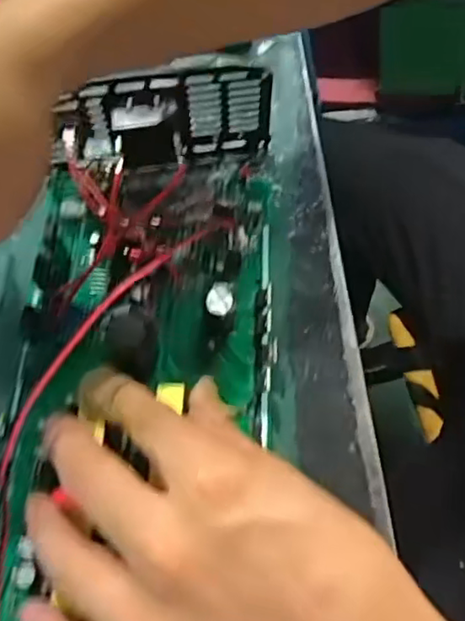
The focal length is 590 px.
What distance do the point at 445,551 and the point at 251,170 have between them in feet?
1.052

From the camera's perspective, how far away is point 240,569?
20.4cm

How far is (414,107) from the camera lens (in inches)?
39.56

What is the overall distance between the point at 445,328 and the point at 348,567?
0.348 metres

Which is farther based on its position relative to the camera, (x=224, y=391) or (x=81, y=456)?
(x=224, y=391)

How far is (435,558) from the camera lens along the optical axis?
47.1 centimetres

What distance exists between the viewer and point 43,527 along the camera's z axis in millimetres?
251

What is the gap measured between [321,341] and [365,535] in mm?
125

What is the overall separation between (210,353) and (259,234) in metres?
0.074

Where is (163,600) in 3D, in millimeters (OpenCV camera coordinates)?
(-20, 87, 206)

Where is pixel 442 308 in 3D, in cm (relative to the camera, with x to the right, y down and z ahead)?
(18.8, -0.5, 52.5)

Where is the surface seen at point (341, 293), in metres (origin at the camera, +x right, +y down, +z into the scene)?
(0.062, -0.012, 0.336)

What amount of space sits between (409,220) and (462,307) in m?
0.098

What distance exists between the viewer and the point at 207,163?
0.353 metres

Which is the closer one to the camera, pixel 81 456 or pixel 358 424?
pixel 81 456

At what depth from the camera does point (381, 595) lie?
8.19 inches

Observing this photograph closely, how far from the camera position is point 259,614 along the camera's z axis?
203 mm

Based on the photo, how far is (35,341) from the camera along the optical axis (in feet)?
1.008

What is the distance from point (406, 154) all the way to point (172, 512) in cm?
47.5

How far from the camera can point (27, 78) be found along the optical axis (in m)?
0.200
